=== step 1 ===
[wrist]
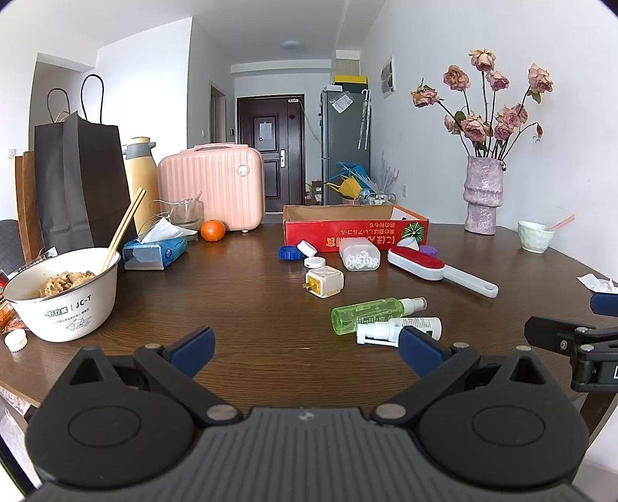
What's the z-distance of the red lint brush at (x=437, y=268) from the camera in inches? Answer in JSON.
{"result_in": 18.0}

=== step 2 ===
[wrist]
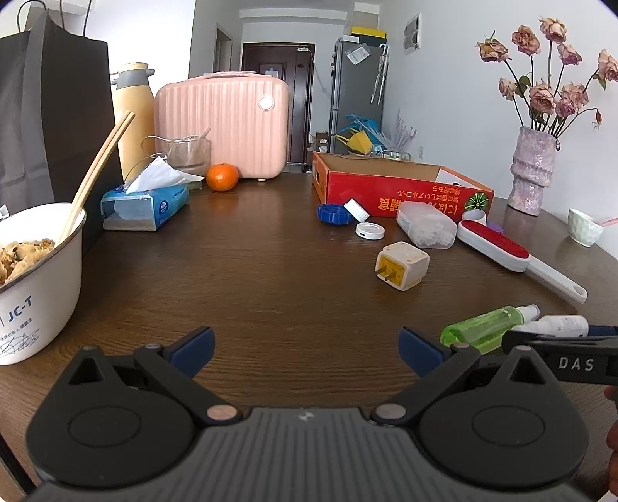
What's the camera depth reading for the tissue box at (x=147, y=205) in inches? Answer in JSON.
{"result_in": 13.8}

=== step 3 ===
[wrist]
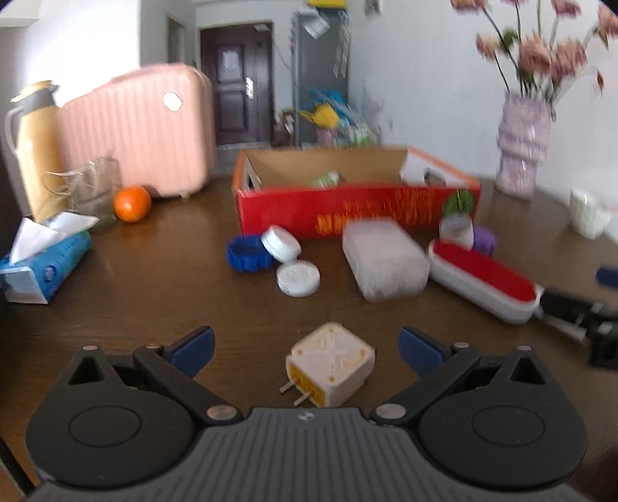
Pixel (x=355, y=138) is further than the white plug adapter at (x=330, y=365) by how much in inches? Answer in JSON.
{"result_in": 67.9}

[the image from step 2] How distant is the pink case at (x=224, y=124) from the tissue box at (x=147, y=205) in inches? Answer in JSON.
{"result_in": 11.5}

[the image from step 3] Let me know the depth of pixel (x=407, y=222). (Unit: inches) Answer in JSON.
{"result_in": 13.9}

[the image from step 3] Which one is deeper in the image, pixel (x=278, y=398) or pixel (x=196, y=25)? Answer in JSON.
{"result": "pixel (x=196, y=25)"}

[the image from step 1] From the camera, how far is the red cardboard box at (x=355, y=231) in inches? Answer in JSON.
{"result_in": 24.2}

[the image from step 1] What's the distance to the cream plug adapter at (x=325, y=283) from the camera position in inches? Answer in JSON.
{"result_in": 16.5}

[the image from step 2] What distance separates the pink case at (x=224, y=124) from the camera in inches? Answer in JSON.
{"result_in": 21.6}

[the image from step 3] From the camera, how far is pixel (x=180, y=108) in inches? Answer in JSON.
{"result_in": 15.3}

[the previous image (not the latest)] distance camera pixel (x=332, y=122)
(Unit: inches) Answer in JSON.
{"result_in": 116.3}

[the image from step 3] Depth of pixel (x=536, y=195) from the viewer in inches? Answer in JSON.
{"result_in": 22.5}

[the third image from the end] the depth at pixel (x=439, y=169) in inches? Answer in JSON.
{"result_in": 59.2}

